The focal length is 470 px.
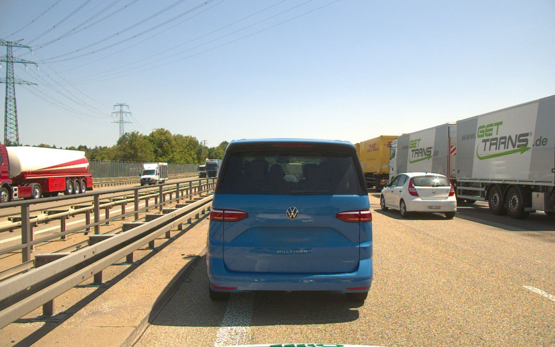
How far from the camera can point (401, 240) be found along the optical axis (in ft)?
34.6

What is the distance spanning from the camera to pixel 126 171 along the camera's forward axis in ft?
255

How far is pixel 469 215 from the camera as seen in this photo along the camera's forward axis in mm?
16303

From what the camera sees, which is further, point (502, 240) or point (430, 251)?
point (502, 240)

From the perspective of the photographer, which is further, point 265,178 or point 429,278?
point 429,278

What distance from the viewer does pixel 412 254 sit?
878cm

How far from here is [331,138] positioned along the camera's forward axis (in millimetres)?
5462

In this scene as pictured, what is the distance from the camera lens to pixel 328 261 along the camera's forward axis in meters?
4.82

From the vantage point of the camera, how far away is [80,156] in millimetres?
37975

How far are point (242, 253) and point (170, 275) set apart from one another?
208 centimetres

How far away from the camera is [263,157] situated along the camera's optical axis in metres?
4.86

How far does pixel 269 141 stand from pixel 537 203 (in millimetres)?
12759

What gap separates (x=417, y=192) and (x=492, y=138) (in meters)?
4.25

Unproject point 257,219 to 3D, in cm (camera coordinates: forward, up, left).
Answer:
(479, -48, 25)

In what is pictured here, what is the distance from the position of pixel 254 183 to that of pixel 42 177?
30267 millimetres

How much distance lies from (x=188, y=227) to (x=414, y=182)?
7789 millimetres

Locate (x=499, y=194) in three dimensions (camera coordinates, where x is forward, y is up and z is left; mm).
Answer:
(16950, -828, -7903)

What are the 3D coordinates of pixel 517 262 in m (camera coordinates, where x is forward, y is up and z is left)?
(7.95, -1.50, -4.02)

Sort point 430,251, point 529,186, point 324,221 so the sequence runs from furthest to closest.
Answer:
1. point 529,186
2. point 430,251
3. point 324,221

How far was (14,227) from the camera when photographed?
25.0ft

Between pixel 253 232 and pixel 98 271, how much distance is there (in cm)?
165

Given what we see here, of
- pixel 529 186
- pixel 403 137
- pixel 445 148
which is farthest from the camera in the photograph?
pixel 403 137

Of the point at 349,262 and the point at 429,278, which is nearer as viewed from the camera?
the point at 349,262
